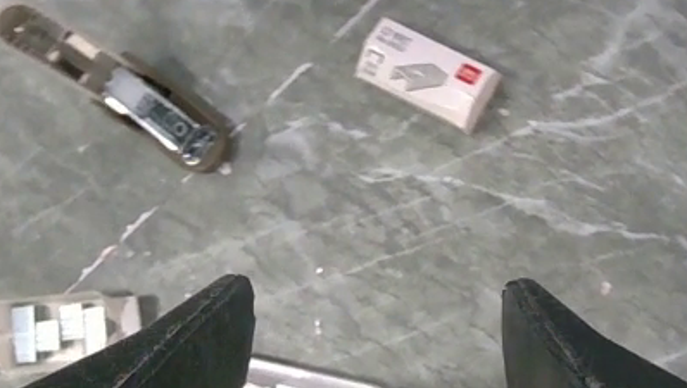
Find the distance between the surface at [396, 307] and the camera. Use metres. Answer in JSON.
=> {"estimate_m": 0.321}
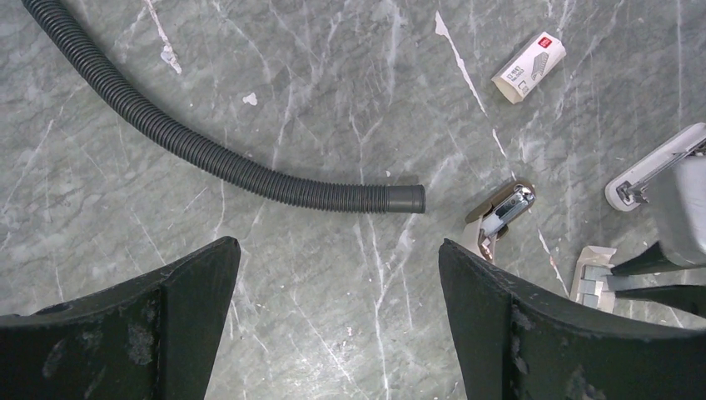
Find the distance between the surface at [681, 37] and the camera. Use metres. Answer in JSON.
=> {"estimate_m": 0.318}
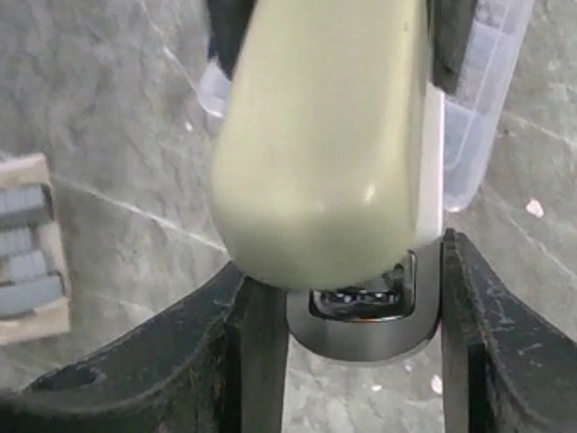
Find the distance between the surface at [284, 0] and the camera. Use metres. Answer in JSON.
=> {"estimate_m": 0.117}
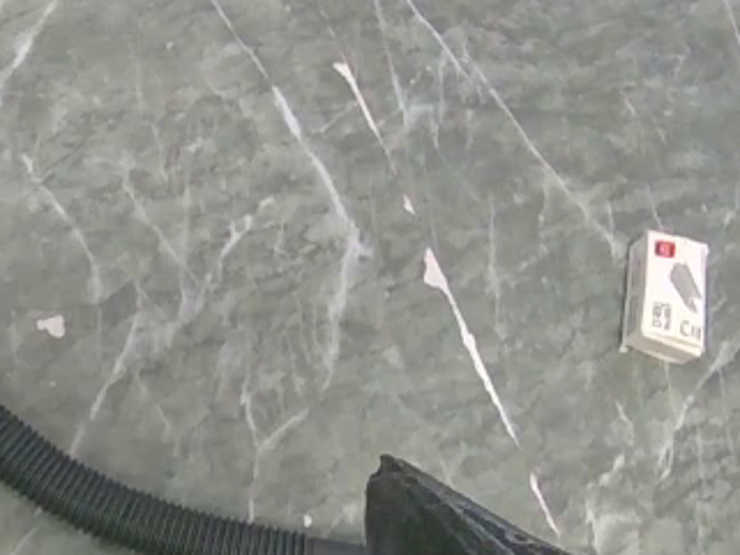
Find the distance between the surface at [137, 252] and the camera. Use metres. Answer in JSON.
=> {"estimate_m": 0.446}
